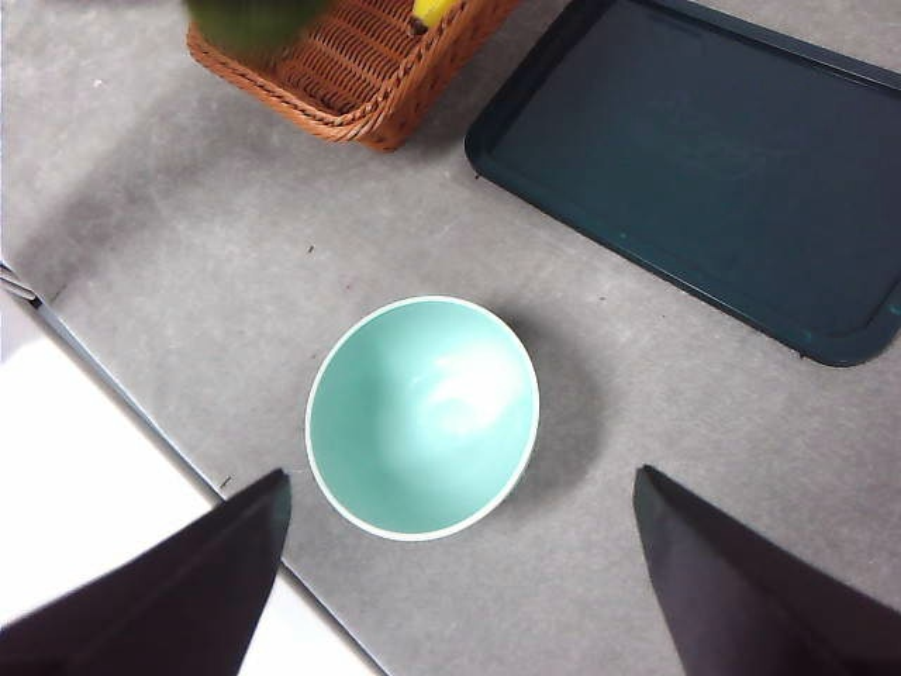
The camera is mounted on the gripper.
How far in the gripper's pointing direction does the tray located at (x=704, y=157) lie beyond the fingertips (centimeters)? 27.7 cm.
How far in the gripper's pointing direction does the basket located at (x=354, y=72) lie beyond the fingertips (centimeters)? 39.4 cm.
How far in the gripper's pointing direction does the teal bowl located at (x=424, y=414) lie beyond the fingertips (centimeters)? 21.7 cm.
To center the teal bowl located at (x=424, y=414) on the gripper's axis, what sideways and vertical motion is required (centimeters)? 2.2 cm left; 10.1 cm down.
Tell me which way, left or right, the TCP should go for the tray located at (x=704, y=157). Right.
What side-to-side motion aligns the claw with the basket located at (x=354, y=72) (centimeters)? 7.8 cm left.
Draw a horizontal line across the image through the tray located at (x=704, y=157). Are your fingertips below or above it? Below.
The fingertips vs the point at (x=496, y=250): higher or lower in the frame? Lower.
